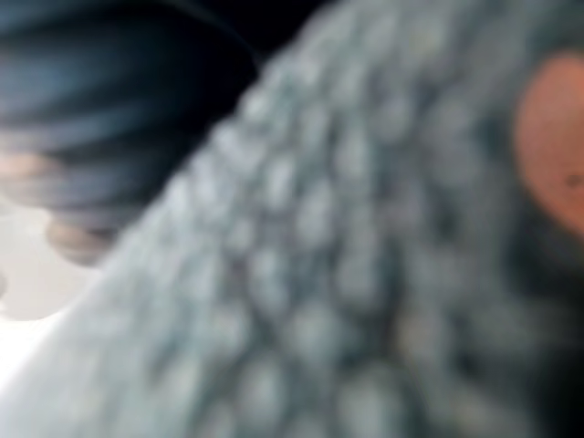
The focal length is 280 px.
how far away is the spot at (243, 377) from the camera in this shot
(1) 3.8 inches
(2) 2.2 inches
(2)
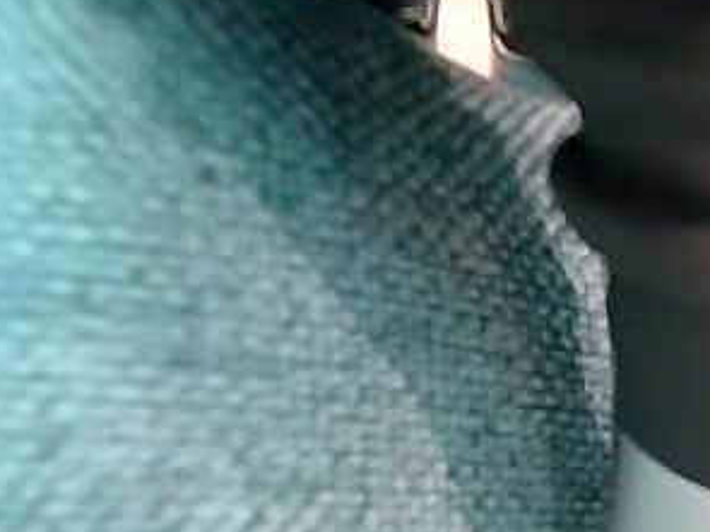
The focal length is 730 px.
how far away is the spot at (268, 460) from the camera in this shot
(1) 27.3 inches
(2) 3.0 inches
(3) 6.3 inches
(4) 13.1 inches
(2)
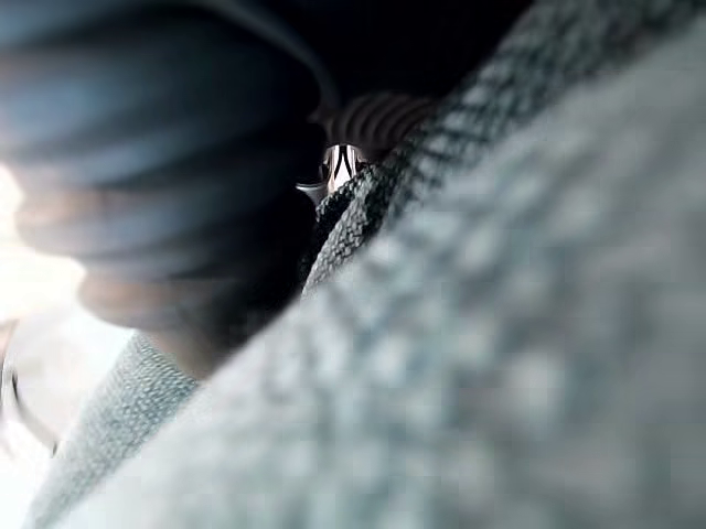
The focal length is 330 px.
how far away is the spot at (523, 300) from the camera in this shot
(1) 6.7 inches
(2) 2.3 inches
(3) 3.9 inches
(2)
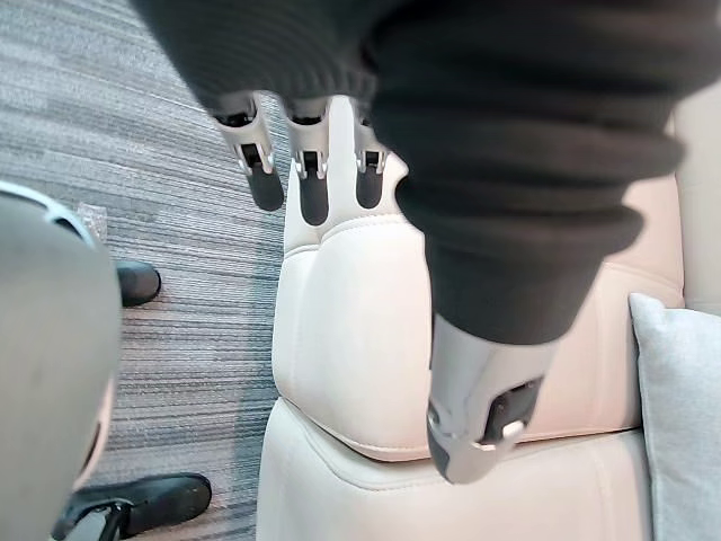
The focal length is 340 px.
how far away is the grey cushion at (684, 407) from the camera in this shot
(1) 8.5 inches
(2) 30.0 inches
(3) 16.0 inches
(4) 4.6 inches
(3)
